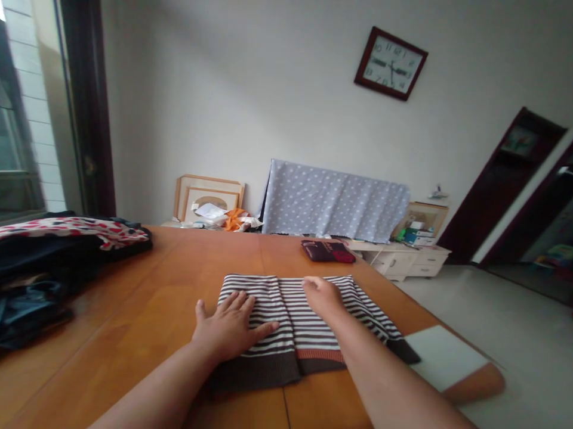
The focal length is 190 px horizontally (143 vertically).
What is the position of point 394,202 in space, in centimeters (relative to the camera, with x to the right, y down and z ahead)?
(102.2, -14.7, 174.6)

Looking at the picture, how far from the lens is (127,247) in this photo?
60.3cm

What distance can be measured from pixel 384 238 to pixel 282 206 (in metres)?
1.141

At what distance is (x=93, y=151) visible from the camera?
3.803 ft

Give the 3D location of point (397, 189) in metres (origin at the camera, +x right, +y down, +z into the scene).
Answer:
(0.986, -0.299, 1.649)

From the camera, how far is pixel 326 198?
61.85 inches

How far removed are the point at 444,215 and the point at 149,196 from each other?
3.166 metres

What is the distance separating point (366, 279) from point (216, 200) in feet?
4.416

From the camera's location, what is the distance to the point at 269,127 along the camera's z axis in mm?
1369

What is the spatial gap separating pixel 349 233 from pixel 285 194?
78.5cm

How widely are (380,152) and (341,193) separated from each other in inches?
24.08

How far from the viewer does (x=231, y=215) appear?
1467 millimetres

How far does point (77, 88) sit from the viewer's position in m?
0.982

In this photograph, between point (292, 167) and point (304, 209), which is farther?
point (304, 209)

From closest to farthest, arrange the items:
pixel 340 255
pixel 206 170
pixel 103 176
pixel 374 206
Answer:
pixel 340 255, pixel 103 176, pixel 206 170, pixel 374 206

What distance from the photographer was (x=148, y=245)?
2.158 ft

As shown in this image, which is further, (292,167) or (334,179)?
(334,179)

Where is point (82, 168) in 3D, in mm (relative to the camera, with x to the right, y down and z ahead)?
(-1142, -341, 1158)

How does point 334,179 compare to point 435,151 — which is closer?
point 334,179

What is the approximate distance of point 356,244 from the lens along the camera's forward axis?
1695 mm

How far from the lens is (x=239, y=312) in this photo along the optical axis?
1.175ft

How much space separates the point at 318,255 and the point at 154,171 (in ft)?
4.998

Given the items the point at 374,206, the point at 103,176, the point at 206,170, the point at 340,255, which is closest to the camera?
the point at 340,255
